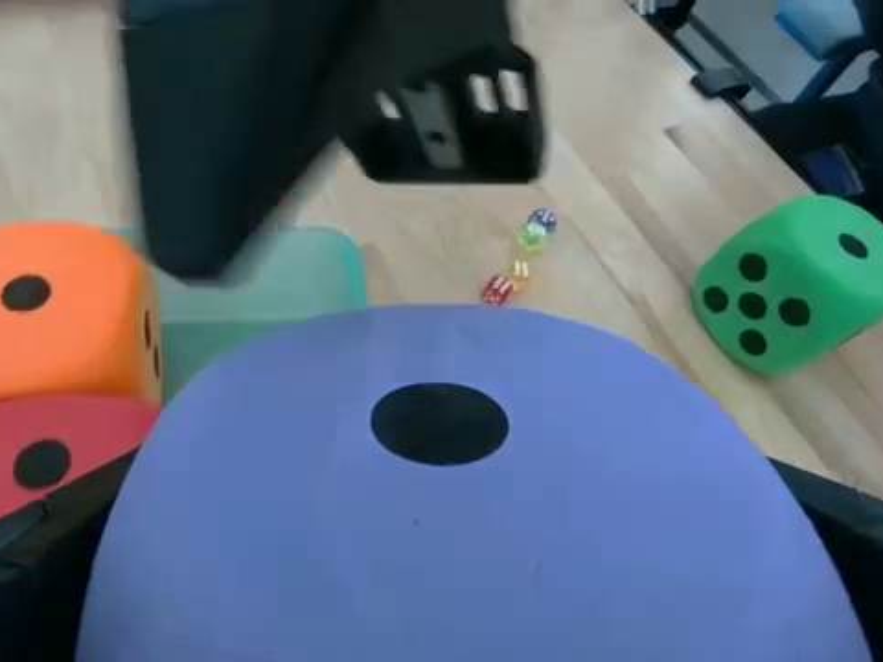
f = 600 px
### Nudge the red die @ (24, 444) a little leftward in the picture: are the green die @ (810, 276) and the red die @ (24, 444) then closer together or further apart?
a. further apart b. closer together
a. further apart

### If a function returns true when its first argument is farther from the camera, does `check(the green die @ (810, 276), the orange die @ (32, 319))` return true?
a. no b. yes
b. yes

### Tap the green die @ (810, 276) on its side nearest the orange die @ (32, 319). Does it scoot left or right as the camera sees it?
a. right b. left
a. right

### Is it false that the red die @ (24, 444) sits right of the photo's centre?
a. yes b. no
a. yes

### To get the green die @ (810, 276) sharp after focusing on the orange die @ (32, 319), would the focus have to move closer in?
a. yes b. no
b. no

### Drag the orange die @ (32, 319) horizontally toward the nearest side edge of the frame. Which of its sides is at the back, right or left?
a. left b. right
b. right

